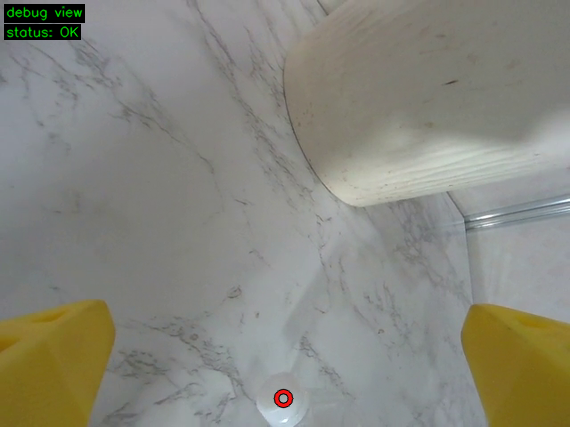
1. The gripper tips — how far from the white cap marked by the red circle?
About 14.3cm.
